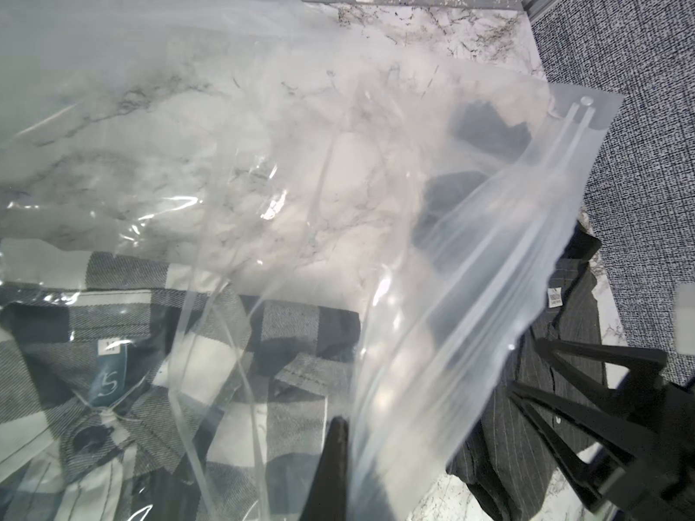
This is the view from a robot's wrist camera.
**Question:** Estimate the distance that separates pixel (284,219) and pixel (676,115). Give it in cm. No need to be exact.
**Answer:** 59 centimetres

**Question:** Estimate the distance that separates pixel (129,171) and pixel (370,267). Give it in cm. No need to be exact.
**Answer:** 20 centimetres

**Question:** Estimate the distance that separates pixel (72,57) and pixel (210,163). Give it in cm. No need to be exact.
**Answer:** 9 centimetres

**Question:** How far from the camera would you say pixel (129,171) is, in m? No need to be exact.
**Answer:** 0.19 metres

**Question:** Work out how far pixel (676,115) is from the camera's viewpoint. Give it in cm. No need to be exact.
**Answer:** 44 centimetres

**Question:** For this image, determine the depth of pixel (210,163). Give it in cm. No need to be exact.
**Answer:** 21 centimetres

